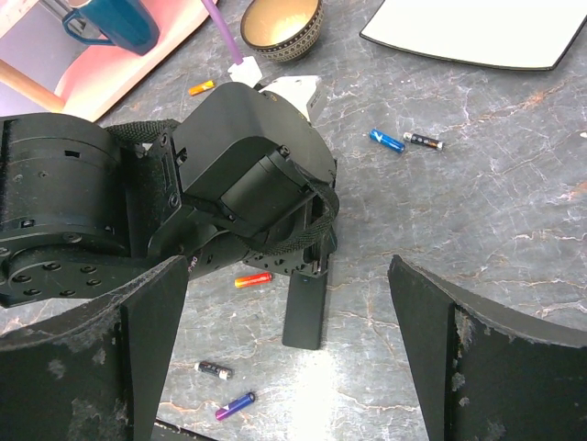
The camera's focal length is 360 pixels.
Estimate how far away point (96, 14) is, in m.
0.51
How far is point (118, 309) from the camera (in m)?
0.09
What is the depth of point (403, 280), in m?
0.13
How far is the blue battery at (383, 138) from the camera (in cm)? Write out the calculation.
Actual span ≈ 4.2 cm
Opposite edges: (370, 132), (404, 149)
Span in the image = sqrt((404 - 370)^2 + (149 - 132)^2) = 38 px
Depth = focal length * actual span / span in the image = 360 * 4.2 / 38 = 39.8 cm
